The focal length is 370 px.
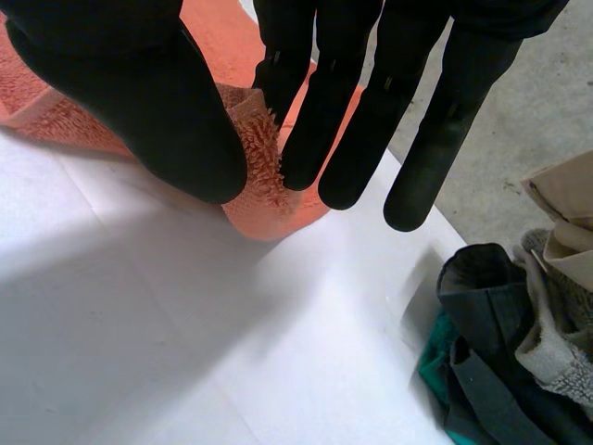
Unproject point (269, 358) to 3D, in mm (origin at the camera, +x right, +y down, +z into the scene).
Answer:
(-12, 71, 186)

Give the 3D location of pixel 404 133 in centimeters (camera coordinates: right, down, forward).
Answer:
(18.8, -14.4, 61.6)

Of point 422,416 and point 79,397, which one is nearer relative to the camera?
point 79,397

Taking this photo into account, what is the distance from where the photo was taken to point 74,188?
16.9cm

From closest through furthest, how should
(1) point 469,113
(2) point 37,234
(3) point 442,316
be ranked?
(1) point 469,113 → (2) point 37,234 → (3) point 442,316

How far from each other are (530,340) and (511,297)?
0.032 m

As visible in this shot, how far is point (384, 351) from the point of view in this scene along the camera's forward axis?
0.835 feet

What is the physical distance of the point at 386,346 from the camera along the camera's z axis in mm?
260

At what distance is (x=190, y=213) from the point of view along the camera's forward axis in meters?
0.209

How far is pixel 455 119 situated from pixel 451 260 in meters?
0.276

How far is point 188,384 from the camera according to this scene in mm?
151

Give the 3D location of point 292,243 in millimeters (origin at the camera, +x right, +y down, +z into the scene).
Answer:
(-1, 17, 258)

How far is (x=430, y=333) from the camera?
31.4 cm

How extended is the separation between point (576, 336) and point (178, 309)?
0.214 meters

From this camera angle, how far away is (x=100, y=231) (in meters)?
0.165

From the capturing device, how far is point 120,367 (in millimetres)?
137

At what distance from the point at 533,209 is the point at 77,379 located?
621mm

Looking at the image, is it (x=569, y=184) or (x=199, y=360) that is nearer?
(x=199, y=360)

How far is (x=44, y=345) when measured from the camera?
12.5cm

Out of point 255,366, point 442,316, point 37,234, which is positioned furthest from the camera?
point 442,316

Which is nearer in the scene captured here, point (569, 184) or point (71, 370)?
point (71, 370)

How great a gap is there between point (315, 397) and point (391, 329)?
10.8 cm

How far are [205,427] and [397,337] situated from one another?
175 millimetres
